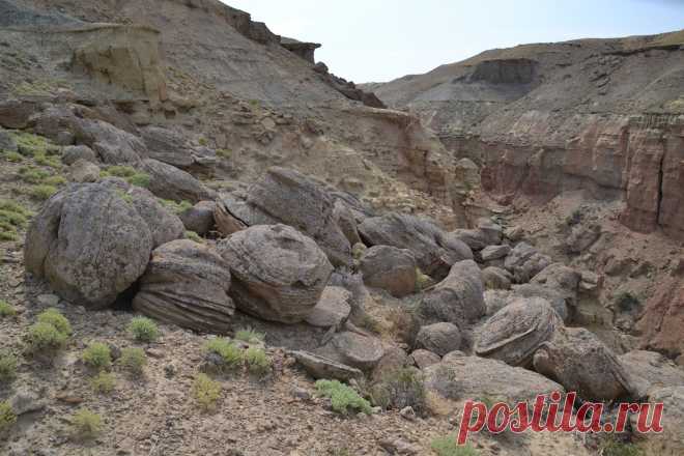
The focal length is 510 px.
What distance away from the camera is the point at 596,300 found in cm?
2275

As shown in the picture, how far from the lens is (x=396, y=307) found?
12.8m

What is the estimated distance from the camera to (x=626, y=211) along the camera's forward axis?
34938 mm

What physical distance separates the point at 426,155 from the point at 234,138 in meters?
11.2

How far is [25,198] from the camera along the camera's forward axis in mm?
10211

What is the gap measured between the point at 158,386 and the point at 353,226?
9947mm

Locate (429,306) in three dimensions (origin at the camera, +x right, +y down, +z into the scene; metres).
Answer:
(2.22, 1.98, 12.98)

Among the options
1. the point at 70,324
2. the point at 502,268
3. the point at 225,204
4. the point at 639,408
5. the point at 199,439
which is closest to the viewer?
the point at 199,439

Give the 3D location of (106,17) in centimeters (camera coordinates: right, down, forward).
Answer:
(-1133, -1013, 2461)

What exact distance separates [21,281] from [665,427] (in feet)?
31.5

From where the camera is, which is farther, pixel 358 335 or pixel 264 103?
pixel 264 103

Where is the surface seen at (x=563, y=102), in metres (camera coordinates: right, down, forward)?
(22.81, -12.98, 52.81)

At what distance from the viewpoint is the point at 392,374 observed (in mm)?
7949

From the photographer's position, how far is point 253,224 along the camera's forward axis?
1153 cm

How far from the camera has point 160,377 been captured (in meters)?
6.08

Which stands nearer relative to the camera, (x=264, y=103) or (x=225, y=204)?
(x=225, y=204)

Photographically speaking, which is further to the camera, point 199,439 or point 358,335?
point 358,335

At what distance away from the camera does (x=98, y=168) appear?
1248 cm

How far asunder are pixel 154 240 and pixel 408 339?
19.8 feet

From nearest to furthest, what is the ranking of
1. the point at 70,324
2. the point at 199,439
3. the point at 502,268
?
the point at 199,439 → the point at 70,324 → the point at 502,268

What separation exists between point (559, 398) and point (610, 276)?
27250 mm

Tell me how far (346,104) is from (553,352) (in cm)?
2133

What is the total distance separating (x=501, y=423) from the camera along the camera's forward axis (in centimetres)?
719
